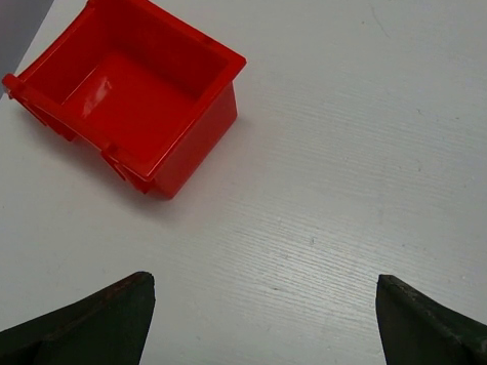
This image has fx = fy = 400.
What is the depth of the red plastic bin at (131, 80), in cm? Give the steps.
Real size ≈ 16.3 cm
Edge pixels: (62, 34), (217, 141)
Apparent size = √((217 - 62)² + (141 - 34)²) = 188 px
Depth = focal length · real size / apparent size = 400 · 16.3 / 188 = 34.7 cm
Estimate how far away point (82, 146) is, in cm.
36.9
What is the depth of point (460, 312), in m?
0.335
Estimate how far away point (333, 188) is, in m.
0.361
